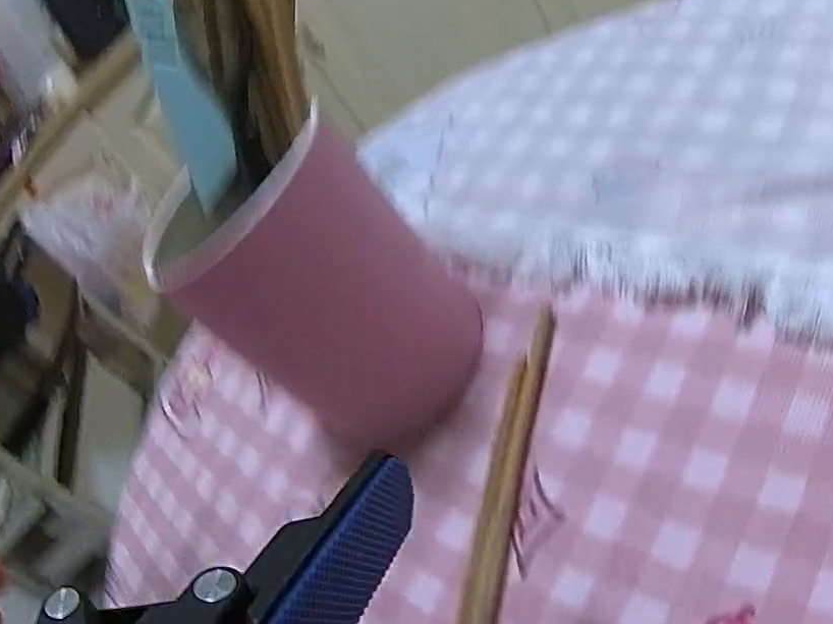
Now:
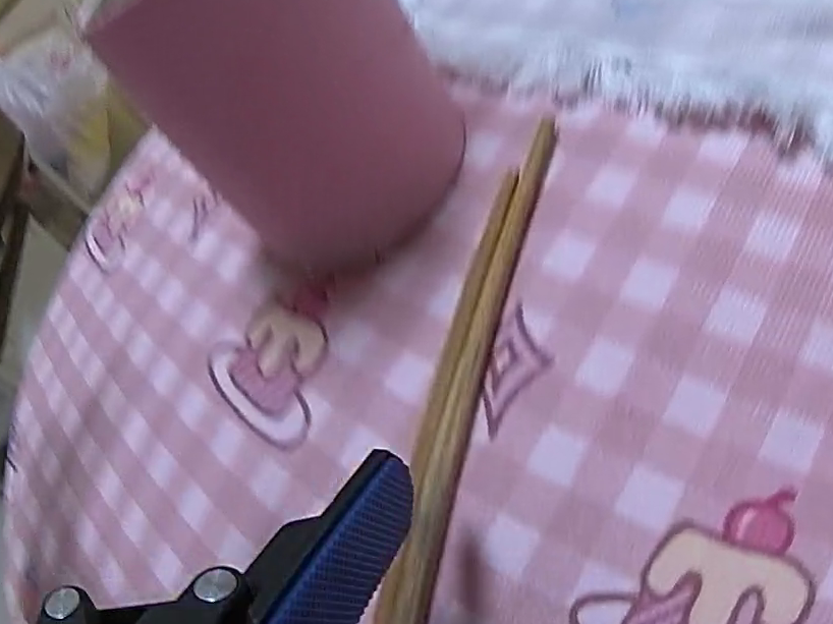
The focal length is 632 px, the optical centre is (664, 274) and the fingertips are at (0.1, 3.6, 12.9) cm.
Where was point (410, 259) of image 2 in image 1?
[448, 433]
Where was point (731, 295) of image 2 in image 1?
[701, 452]
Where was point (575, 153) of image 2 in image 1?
[571, 337]
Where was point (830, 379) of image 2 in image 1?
[782, 514]
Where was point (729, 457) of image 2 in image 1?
[703, 582]
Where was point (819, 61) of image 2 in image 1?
[772, 225]
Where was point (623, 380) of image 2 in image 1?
[620, 527]
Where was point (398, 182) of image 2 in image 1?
[427, 374]
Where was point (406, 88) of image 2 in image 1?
[423, 299]
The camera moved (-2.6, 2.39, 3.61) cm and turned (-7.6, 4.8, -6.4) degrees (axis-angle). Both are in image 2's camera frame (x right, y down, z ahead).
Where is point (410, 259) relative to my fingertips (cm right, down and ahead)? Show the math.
Same point in image 1: (448, 433)
Lens distortion: too large to triangulate
Depth by eye ≈ 17.5 cm
Right of the camera ≈ -7.5 cm
Down from the camera ≈ -0.4 cm
From the fingertips = (right, down, depth) - fingertips = (-7.5, -0.4, 17.5) - (0.1, 3.6, 12.9) = (-7.6, -4.0, 4.6) cm
Between the fingers? no
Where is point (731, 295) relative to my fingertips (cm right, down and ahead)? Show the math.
Same point in image 1: (701, 452)
Lens distortion: small
Corrected for the turn = (701, 452) rotated by (7.6, -4.8, 6.4) degrees = (633, 364)
Shift in x = 633 - 731 = -98 px
Pixels from centre = 633 - 664 = -31 px
Depth = (focal length × move right - pixels from centre × move ahead) / shift = (632 × (-2.6) - (-31) × 3.61) / (-98) = (-1643.2 - (-111.91)) / (-98) = -1531.29 / (-98) = 15.6 cm
Right of the camera = (x - centre x) × depth / focal length = (731 - 664) × 15.6 / 632 = 1.7 cm
Down from the camera = (y - centre y) × depth / focal length = (295 - 274) × 15.6 / 632 = 0.5 cm
From the fingertips = (right, down, depth) - fingertips = (1.7, 0.5, 15.6) - (0.1, 3.6, 12.9) = (1.6, -3.1, 2.7) cm
Between the fingers? no
